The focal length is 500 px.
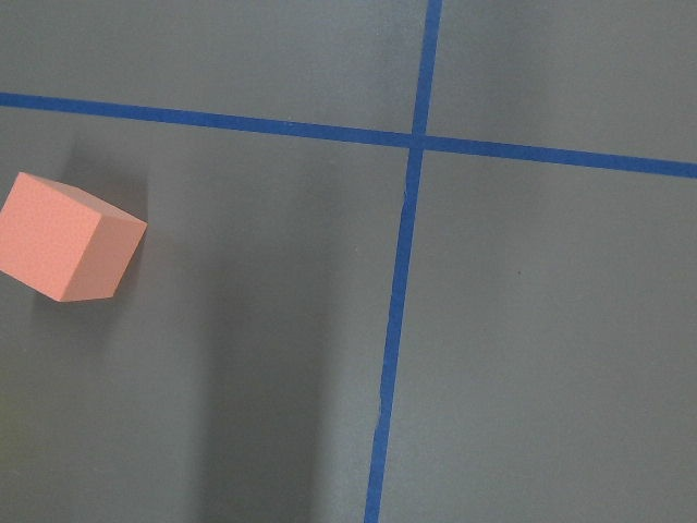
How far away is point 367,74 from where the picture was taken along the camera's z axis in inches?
14.16

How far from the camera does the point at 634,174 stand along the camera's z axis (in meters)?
0.347

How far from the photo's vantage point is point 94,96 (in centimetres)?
37.2

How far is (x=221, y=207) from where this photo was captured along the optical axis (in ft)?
1.200

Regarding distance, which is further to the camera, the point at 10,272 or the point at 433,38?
the point at 433,38

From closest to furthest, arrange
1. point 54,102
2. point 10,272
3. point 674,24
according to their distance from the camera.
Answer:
point 10,272 → point 674,24 → point 54,102

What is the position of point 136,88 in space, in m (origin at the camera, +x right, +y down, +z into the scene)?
(-0.157, -0.126, 0.370)

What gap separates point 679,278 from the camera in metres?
0.346

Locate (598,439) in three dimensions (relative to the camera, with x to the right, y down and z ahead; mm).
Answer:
(173, 125, 348)

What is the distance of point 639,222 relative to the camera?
1.139 ft

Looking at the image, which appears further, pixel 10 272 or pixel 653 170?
pixel 653 170

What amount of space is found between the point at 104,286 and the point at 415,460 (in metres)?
0.250

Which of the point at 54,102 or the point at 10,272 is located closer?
the point at 10,272

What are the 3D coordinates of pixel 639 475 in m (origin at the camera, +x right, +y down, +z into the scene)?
(0.201, 0.150, 0.346)

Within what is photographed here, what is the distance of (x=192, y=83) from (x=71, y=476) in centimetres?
30.4

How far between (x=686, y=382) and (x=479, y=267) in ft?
0.531

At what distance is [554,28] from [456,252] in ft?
0.560

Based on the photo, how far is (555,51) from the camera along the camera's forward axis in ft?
1.153

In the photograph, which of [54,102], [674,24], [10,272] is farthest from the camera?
[54,102]

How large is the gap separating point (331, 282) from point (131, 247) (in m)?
0.145

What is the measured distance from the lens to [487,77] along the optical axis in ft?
1.162

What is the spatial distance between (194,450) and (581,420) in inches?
10.86

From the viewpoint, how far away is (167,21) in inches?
14.54
